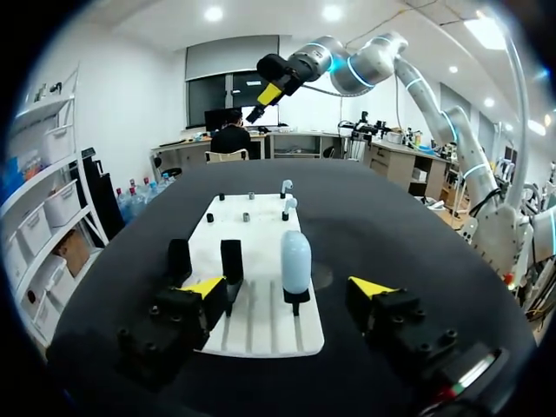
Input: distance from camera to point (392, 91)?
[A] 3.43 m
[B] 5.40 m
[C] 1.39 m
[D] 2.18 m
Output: D
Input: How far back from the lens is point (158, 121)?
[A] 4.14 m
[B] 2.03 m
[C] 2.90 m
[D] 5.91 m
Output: B
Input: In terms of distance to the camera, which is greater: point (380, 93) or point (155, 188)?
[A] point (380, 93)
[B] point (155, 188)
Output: A
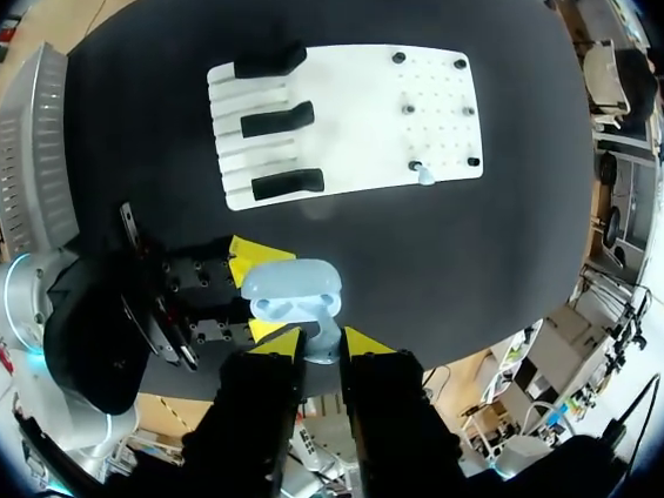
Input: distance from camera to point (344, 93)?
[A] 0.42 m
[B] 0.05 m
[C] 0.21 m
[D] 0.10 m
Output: C
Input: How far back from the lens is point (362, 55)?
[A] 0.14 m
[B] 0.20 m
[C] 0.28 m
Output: B
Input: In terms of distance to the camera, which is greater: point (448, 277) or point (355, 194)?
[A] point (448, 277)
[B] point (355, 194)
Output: A
